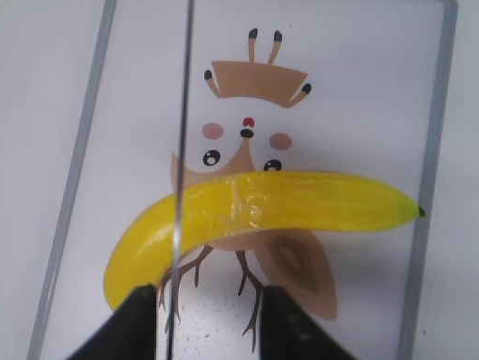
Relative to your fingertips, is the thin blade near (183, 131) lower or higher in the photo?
higher

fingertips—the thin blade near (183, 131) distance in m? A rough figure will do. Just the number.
0.19

